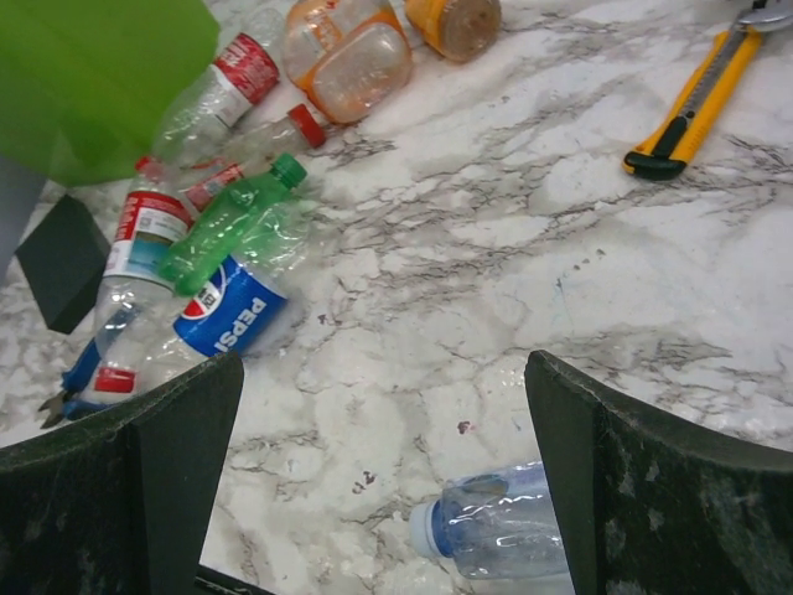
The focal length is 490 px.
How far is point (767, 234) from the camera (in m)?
0.302
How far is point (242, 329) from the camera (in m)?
0.399
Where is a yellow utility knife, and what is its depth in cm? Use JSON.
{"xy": [667, 151], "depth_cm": 32.5}
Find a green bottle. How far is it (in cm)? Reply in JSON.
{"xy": [191, 260], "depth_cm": 42.3}
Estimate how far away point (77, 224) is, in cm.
57.0
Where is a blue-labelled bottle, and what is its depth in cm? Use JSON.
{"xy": [491, 521], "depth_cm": 28.3}
